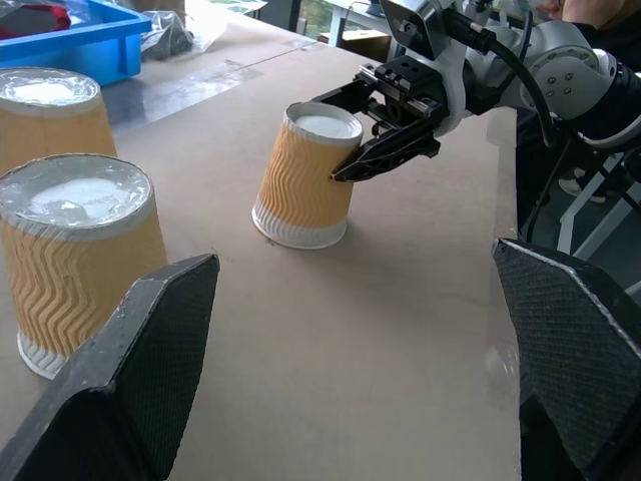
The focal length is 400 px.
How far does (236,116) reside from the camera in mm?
432

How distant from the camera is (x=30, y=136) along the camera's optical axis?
0.20 m

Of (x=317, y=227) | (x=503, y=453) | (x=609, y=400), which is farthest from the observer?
(x=317, y=227)

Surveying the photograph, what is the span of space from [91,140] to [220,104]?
0.25 metres

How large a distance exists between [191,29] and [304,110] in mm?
416

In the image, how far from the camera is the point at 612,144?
335mm

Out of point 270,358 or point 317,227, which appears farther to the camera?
point 317,227

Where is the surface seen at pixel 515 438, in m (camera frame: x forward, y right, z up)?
(0.208, 0.103, -0.105)

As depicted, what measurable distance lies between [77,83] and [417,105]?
20.6cm

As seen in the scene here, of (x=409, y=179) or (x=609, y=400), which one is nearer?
(x=609, y=400)

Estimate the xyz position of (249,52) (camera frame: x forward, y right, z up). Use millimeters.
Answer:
(620, -113, 300)

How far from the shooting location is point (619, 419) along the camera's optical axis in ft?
0.20

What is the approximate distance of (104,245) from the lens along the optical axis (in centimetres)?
14.4

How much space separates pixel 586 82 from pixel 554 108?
0.090 feet

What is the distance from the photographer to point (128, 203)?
0.15 metres

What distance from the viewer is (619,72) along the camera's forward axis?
0.30m

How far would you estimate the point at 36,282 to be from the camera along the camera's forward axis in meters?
0.15

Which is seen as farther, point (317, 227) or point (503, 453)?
point (317, 227)

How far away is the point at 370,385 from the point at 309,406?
0.120ft

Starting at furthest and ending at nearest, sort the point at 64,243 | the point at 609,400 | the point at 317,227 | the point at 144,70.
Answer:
the point at 144,70 → the point at 317,227 → the point at 64,243 → the point at 609,400

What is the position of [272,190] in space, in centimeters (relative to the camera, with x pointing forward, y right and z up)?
(27.5, -3.4, 3.6)

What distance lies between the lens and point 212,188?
12.56 inches

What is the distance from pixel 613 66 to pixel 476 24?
0.14m
